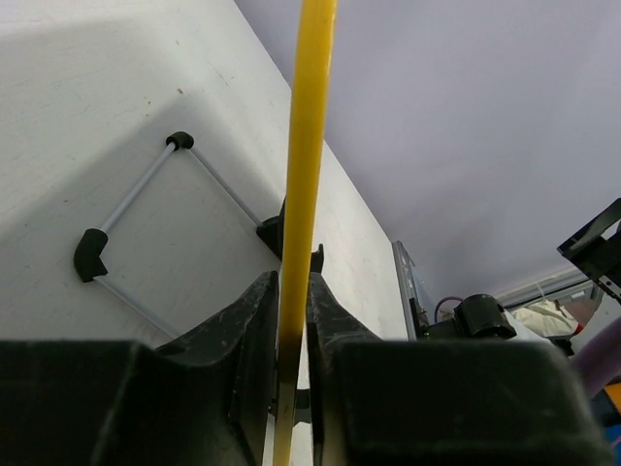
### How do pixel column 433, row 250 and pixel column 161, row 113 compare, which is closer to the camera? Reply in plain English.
Between pixel column 433, row 250 and pixel column 161, row 113, the lens is nearest to pixel column 161, row 113.

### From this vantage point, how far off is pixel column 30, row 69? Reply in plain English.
Measured from the camera, pixel column 30, row 69 is 19.8cm away.

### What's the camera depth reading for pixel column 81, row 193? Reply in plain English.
From where the picture was taken, pixel column 81, row 193 is about 19.1cm away.

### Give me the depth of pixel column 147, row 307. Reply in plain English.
Pixel column 147, row 307 is at a depth of 19.6cm.

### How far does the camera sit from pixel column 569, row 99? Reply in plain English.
The range from the camera to pixel column 569, row 99 is 70.8cm.

